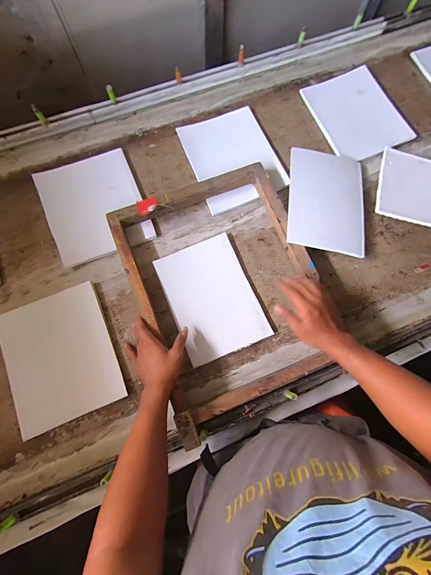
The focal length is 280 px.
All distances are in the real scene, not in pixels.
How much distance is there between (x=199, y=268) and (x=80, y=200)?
33.4 centimetres

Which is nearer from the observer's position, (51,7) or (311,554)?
(311,554)

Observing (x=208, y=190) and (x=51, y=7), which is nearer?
(x=208, y=190)

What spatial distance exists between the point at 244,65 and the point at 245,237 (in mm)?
487

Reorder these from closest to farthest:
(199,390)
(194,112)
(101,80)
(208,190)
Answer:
(199,390) → (208,190) → (194,112) → (101,80)

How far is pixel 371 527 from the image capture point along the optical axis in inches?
9.74

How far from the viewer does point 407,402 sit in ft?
1.29

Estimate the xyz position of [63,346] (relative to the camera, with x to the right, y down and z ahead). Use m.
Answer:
(-0.331, 0.129, 0.600)

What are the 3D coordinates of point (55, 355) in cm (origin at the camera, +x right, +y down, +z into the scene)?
(-34.5, 14.7, 59.3)

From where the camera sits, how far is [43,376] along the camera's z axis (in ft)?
1.91

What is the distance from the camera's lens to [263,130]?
0.73 meters

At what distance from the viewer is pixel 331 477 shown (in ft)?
1.06

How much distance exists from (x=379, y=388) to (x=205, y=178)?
600 mm

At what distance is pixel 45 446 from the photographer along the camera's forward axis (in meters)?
0.56

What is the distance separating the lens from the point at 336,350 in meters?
0.49

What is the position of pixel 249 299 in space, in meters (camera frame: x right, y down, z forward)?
(0.078, 0.028, 0.638)

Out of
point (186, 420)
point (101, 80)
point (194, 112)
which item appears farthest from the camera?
point (101, 80)

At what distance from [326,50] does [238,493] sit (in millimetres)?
1089

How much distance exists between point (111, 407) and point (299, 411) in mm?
399

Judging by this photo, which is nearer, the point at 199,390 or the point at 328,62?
the point at 199,390

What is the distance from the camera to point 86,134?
0.73 meters

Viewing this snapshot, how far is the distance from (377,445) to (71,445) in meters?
0.56

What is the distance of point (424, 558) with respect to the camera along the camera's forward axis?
0.20m
